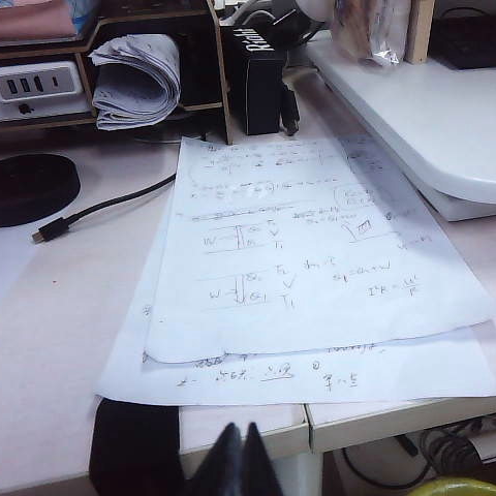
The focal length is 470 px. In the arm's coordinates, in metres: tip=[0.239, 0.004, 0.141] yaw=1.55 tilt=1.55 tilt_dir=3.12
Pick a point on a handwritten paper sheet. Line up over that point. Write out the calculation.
Handwritten paper sheet: pixel (305, 245)
Where the gripper would land: below the image
Offset right in the image ≈ 0.012 m
Offset up in the image ≈ 0.236 m
Image right, in the arm's axes = (cos(yaw), sin(yaw)) = (cos(1.55), sin(1.55)) = (0.021, 1.000)
Image up, in the arm's axes = (-sin(yaw), cos(yaw)) = (-1.000, 0.021)
Move = offset right × image right + offset up × image up = 0.012 × (0.021, 1.000) + 0.236 × (-1.000, 0.021) = (-0.236, 0.017) m
Goal = tip + move = (0.239, 0.004) + (-0.236, 0.017) = (0.003, 0.021) m
Length of the move = √((-0.236)² + 0.017²) = 0.237 m
Lined up before the move (within 0.02 m)? 0.237 ≥ 0.02, so no
